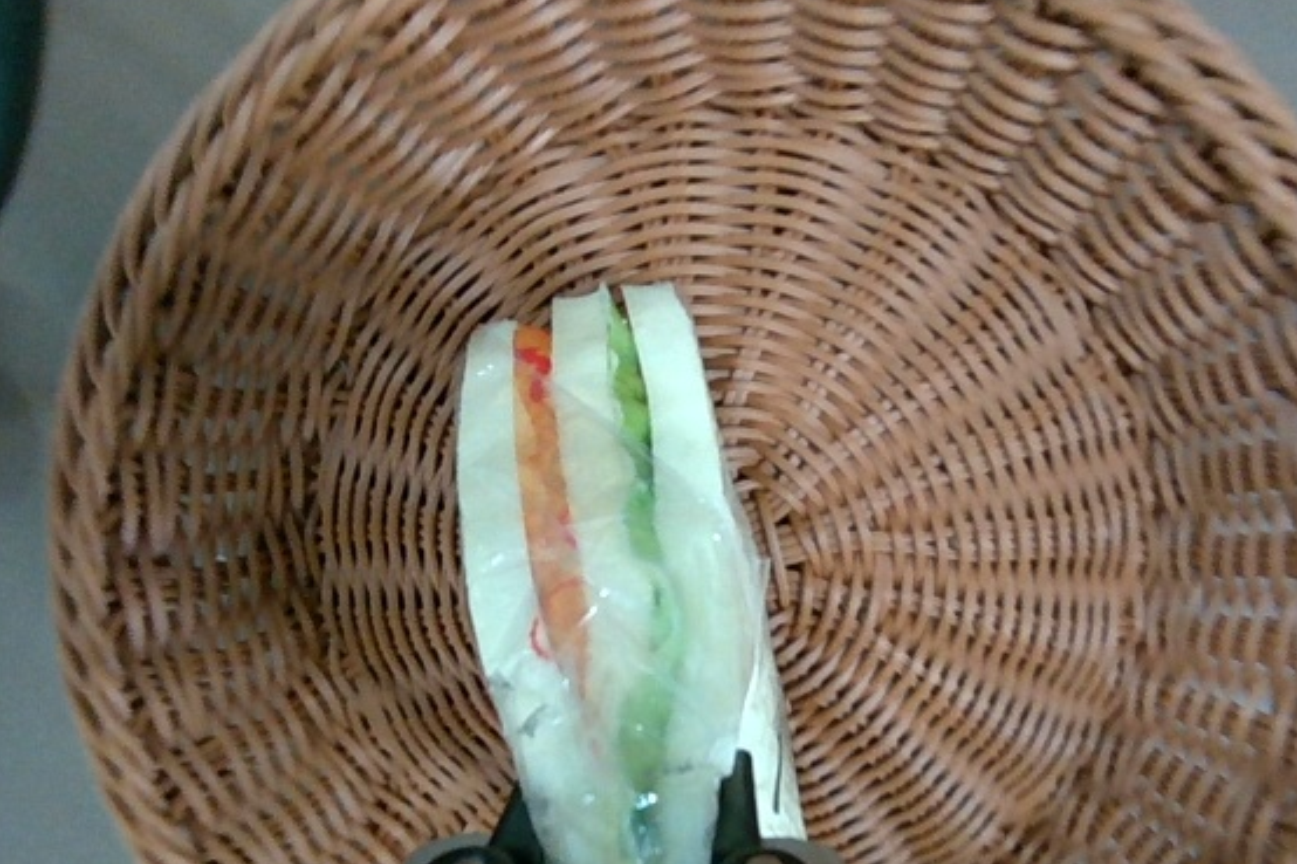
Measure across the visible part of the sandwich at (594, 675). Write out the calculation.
Actual span ≈ 4.7 cm
Edge pixels: (488, 688), (772, 655)
Span in pixels = √((772 - 488)² + (688 - 655)²) = 286 px
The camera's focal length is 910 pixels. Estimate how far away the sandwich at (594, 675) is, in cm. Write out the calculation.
Depth = focal length · actual span / span in pixels = 910 · 4.7 / 286 = 15.0 cm
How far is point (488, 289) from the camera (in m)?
0.227
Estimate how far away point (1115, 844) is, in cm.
22.1
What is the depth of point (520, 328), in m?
0.173
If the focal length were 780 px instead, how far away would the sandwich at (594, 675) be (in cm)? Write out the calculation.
Depth = focal length · actual span / span in pixels = 780 · 4.7 / 286 = 12.8 cm
